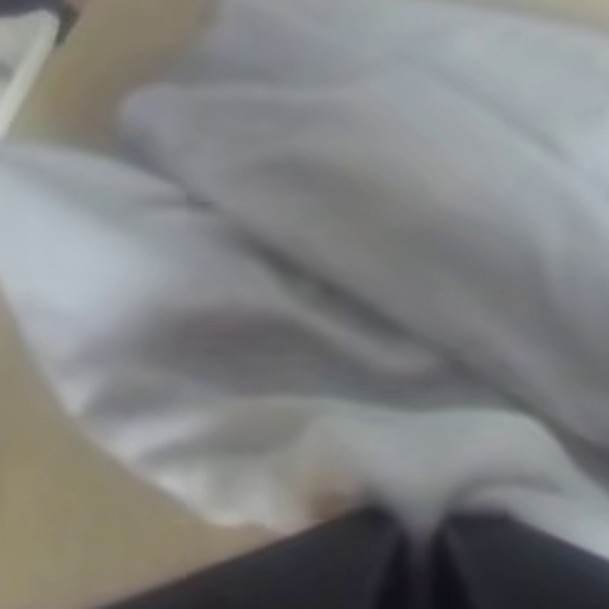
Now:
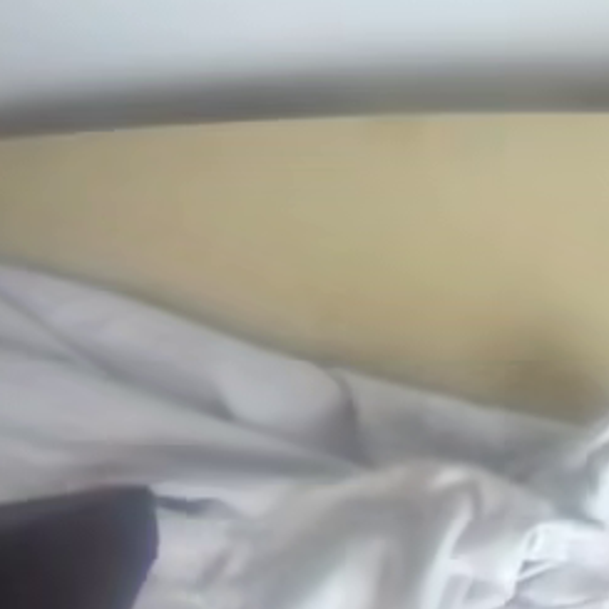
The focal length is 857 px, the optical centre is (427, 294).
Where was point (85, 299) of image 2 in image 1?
[420, 10]
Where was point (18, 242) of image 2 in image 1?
out of view
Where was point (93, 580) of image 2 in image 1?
on the gripper
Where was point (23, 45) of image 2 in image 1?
out of view
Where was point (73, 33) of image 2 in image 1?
out of view
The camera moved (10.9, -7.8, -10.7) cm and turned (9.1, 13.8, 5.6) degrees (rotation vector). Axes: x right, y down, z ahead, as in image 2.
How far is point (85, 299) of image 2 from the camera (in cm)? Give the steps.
Same point in image 1: (420, 10)
Lens distortion: too large to triangulate
Depth by eye ≈ 54.5 cm
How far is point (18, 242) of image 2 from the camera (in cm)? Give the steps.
Same point in image 1: out of view, so can't triangulate
Depth by eye ≈ 63.1 cm
